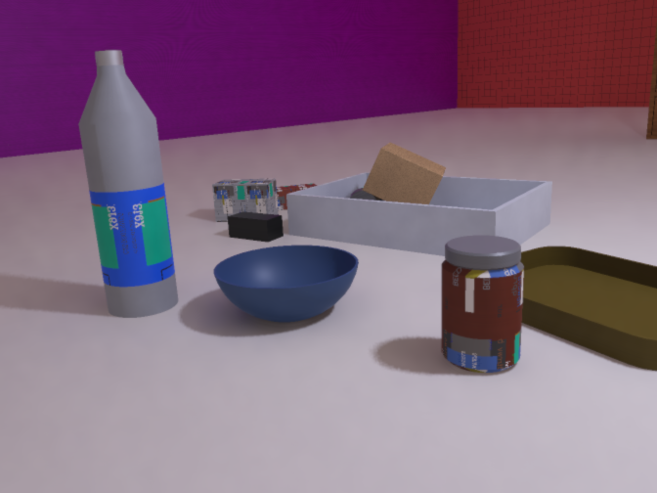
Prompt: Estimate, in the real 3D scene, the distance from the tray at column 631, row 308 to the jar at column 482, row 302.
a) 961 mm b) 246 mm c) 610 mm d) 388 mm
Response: b

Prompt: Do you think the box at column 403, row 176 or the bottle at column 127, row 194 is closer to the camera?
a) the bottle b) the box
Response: a

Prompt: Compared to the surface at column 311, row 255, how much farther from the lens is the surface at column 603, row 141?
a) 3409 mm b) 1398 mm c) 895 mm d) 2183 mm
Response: b

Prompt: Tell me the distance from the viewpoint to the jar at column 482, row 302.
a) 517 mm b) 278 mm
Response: a

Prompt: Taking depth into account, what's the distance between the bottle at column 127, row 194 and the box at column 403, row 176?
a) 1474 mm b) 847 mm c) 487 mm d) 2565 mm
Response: c

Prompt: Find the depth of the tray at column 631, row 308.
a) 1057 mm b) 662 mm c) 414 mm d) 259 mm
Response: b

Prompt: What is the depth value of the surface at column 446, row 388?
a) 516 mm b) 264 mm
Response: a

